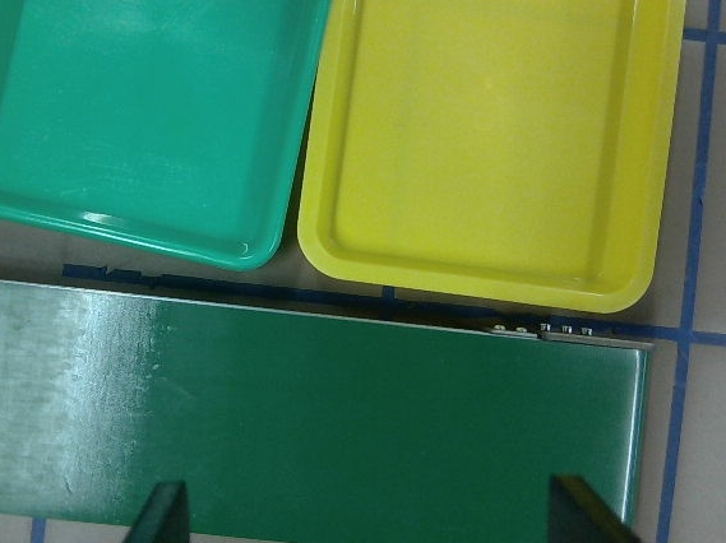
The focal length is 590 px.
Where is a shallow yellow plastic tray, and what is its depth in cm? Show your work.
Location: (491, 112)
Opposite edges: (314, 102), (668, 145)
Size in the image = sqrt((668 - 314)^2 + (145 - 102)^2) = 357 px
True size ≈ 25.9 cm
Depth = focal length * true size / size in the image = 590 * 25.9 / 357 = 42.8 cm
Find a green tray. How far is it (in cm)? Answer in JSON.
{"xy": [132, 106], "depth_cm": 44.7}
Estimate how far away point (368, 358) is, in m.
0.386
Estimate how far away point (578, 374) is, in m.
0.388
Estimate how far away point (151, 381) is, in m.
0.383
